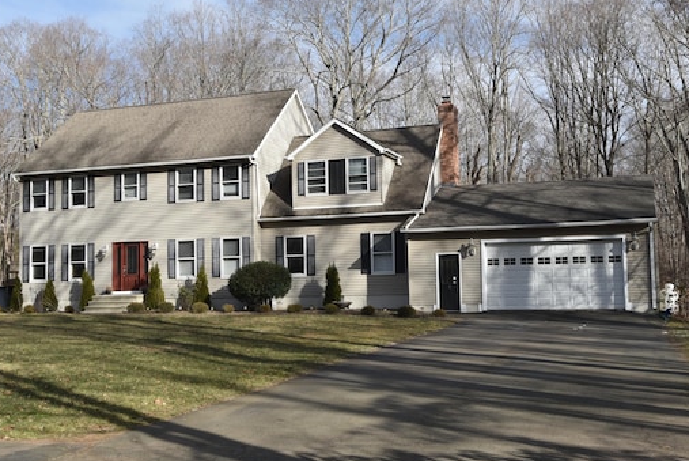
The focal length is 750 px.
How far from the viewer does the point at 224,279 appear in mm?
26319

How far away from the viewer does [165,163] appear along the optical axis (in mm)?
26789

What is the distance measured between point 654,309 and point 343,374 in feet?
45.5

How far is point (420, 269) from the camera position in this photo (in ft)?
77.8

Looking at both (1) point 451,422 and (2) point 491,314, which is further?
(2) point 491,314

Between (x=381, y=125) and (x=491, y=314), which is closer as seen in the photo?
(x=491, y=314)

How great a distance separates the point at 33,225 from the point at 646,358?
2386 centimetres

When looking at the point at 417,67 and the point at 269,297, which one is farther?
the point at 417,67

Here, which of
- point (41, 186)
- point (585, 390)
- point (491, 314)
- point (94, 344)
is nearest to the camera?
point (585, 390)

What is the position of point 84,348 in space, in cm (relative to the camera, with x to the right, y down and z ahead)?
(-471, 215, 1379)

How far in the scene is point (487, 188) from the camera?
86.3ft

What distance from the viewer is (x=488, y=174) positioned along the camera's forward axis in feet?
124

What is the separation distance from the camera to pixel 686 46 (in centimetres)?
2762

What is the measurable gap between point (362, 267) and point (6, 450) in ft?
60.8

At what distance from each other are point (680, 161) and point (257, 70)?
23042 millimetres

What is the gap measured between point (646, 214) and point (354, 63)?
73.6 ft

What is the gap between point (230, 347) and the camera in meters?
14.0

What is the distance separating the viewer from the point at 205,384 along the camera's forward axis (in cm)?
1017

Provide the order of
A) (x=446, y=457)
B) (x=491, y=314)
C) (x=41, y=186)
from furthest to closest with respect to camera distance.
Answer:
(x=41, y=186), (x=491, y=314), (x=446, y=457)

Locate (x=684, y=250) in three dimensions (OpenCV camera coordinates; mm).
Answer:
(18006, 1081, 39081)

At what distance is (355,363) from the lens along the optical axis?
12.1 m

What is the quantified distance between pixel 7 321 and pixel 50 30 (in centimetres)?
2826

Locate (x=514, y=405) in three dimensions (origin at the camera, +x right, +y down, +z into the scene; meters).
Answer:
(1.92, 1.98, 8.39)
